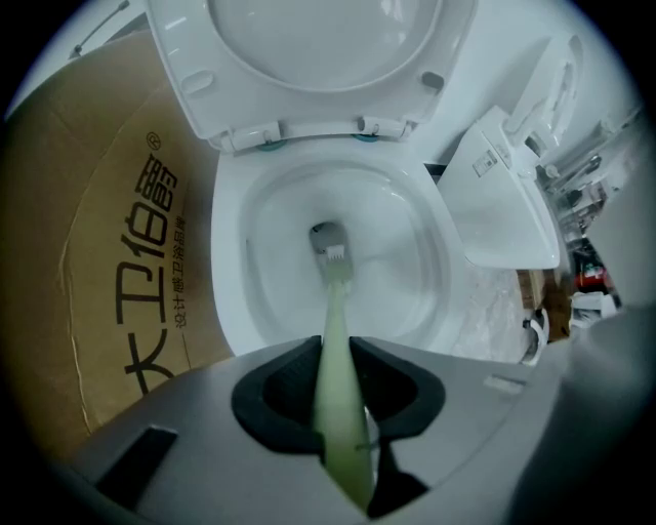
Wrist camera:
How far from the camera would you say the spot at 232,322 is?

14.9 cm

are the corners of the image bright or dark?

dark, from the fisheye lens

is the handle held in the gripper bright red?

no, it's pale green

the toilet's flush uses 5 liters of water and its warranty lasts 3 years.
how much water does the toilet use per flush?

it uses 5 liters per flush.

Is the spot at 221,190 more in the foreground than the spot at 369,340?

no

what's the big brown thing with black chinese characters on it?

a cardboard box

